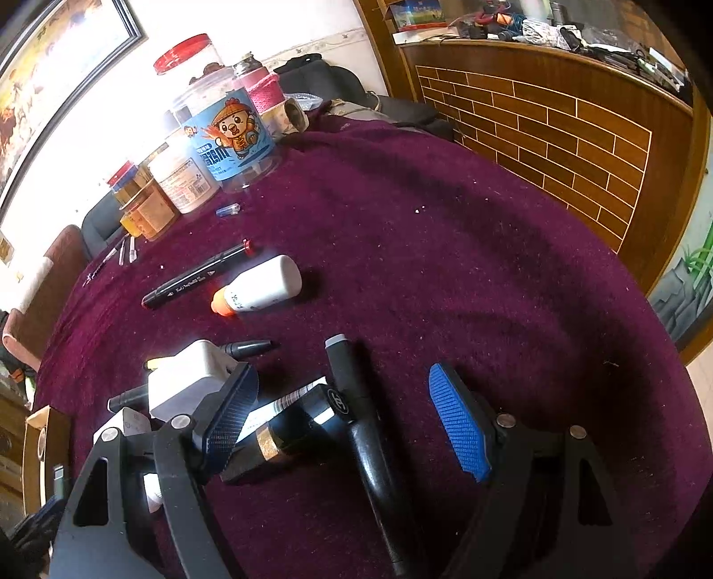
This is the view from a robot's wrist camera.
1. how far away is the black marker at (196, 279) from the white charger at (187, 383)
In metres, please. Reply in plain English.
Estimated: 0.143 metres.
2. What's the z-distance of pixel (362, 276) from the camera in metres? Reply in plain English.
Its depth is about 0.171 metres.
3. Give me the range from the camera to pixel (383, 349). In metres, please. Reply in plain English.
Roughly 0.137 metres from the viewpoint.
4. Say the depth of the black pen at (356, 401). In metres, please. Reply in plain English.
Roughly 0.111 metres.
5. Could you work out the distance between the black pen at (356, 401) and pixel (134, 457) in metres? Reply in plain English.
Close to 0.090 metres.
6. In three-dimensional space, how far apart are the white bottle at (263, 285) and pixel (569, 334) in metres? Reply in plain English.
approx 0.174 metres
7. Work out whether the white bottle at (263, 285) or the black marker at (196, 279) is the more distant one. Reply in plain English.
The black marker is the farther one.
